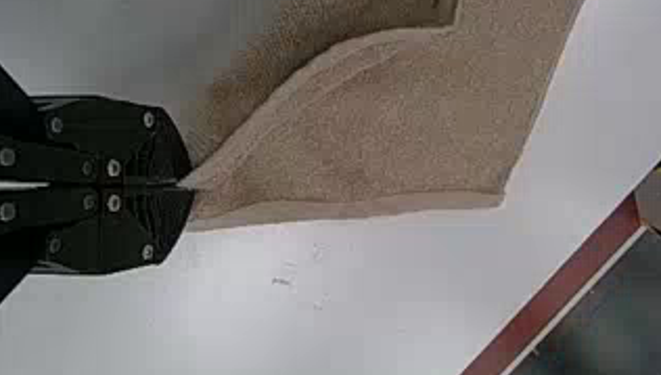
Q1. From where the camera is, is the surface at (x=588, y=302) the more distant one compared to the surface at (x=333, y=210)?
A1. Yes

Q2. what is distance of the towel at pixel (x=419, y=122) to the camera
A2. 301 millimetres

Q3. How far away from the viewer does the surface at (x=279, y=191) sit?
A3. 271 millimetres

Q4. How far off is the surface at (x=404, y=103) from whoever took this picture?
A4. 289 millimetres

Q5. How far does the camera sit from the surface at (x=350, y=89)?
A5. 265 millimetres

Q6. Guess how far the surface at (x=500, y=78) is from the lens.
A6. 315 millimetres

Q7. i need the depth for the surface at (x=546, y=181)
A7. 421 millimetres

